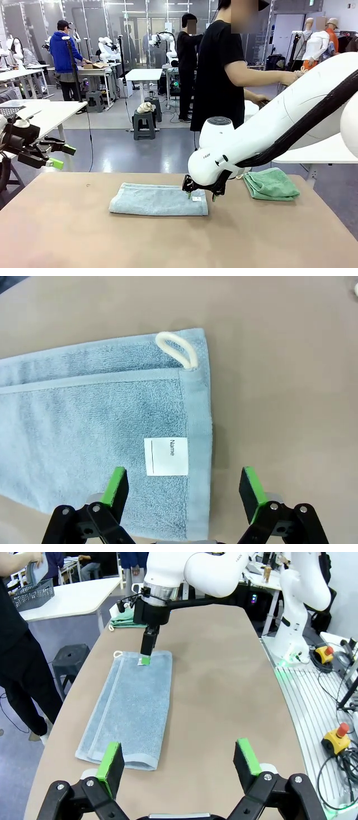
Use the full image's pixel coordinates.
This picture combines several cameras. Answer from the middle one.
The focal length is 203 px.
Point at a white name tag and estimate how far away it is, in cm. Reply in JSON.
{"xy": [166, 456], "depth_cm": 16.2}
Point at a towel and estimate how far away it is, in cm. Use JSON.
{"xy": [100, 426], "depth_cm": 16.7}
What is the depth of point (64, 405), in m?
0.167
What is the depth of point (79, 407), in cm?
16.5
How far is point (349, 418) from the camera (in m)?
0.142
